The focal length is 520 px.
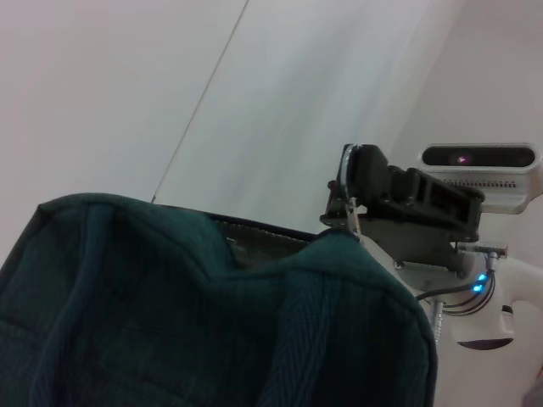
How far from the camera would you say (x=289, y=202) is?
107.2 cm

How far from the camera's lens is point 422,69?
1503 millimetres

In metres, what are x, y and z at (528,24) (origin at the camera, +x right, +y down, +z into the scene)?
(0.775, -0.539, 1.543)

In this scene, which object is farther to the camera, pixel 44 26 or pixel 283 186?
pixel 283 186

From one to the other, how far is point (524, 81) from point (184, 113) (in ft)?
4.138

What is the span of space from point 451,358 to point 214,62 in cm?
121.2

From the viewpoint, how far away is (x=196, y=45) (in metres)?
0.605

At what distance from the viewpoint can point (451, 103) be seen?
5.207 ft

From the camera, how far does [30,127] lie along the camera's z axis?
466mm

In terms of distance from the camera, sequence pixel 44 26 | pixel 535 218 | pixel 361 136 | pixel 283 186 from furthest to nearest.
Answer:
pixel 535 218 → pixel 361 136 → pixel 283 186 → pixel 44 26

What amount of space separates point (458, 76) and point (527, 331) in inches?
30.26

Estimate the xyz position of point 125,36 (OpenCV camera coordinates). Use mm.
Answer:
(-137, -167, 512)

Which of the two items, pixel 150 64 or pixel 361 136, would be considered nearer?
pixel 150 64

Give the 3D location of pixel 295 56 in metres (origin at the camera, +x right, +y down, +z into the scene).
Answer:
(0.047, -0.236, 0.816)

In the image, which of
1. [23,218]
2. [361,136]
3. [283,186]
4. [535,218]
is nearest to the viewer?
[23,218]

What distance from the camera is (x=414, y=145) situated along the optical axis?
160.5 centimetres

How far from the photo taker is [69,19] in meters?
0.452

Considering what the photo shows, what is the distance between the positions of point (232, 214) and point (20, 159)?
443 millimetres

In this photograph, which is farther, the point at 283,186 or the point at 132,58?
the point at 283,186

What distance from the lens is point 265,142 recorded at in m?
0.859

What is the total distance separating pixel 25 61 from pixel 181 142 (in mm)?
250

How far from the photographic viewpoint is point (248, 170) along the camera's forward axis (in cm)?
85.1

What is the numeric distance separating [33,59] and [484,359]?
1428 mm
